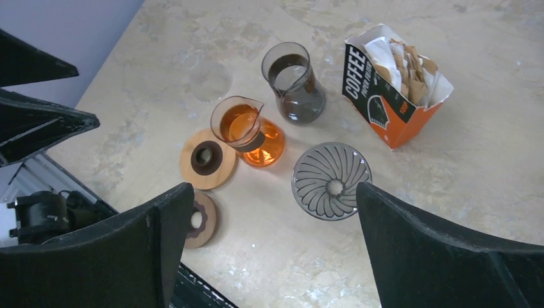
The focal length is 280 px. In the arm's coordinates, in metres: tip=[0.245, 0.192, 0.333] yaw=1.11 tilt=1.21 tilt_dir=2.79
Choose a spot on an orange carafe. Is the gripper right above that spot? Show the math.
Orange carafe: pixel (254, 136)
Where the gripper would land: (328, 221)
Gap right in the image ≈ -0.097 m
Gap up in the image ≈ 0.123 m
Image right, in the arm's axes = (cos(yaw), sin(yaw)) = (cos(1.11), sin(1.11)) = (0.445, 0.896)
Image up, in the arm's axes = (-sin(yaw), cos(yaw)) = (-0.896, 0.445)
Move = gap right * image right + gap up * image up = -0.097 * (0.445, 0.896) + 0.123 * (-0.896, 0.445) = (-0.153, -0.032) m
New position = tip + move = (0.245, 0.192) + (-0.153, -0.032) = (0.092, 0.160) m
Length of the move = sqrt((-0.153)^2 + (-0.032)^2) = 0.156 m
Lined up (within 0.02 m)? 0.156 >= 0.02, so no
